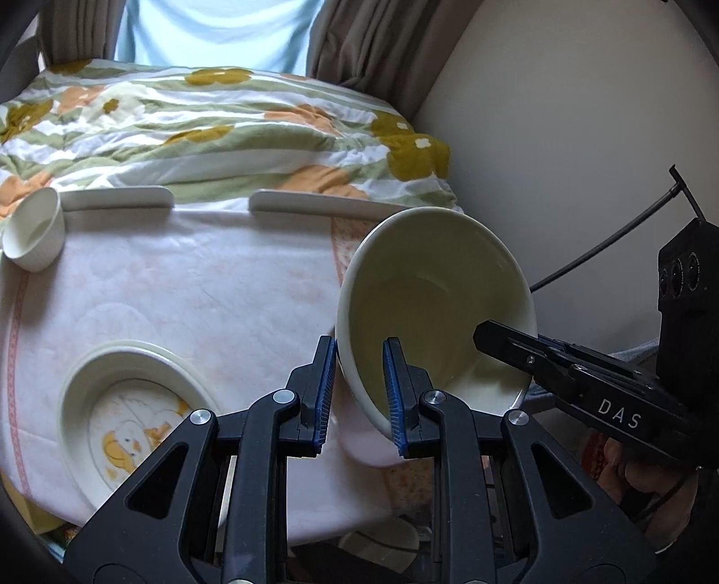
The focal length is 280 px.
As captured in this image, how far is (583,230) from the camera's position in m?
0.572

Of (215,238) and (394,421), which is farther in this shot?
(215,238)

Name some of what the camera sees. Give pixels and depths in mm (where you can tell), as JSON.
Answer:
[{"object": "big bowl", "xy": [432, 305], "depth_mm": 154}, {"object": "cloth-covered table", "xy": [189, 287], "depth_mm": 267}, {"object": "flowered quilt", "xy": [215, 130], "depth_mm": 545}, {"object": "duck plate", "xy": [129, 418]}]

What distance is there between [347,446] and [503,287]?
21.9cm

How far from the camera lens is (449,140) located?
3.500 feet

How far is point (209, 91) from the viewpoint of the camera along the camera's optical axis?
27.83 inches

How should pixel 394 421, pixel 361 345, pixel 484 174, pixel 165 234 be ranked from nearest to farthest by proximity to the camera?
pixel 394 421, pixel 361 345, pixel 165 234, pixel 484 174

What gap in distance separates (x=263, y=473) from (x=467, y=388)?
12.6 centimetres

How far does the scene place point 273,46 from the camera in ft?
3.221

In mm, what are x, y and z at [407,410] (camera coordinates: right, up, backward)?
(14, -40, -74)

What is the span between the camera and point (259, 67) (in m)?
1.050

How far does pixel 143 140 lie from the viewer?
52.6 cm

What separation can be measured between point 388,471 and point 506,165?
94.9 centimetres

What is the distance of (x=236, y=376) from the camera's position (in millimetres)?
244

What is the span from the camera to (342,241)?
38.3 centimetres

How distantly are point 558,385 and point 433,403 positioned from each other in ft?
0.183

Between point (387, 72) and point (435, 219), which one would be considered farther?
point (387, 72)

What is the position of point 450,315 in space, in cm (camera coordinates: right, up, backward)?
(5.3, -2.3, -15.4)
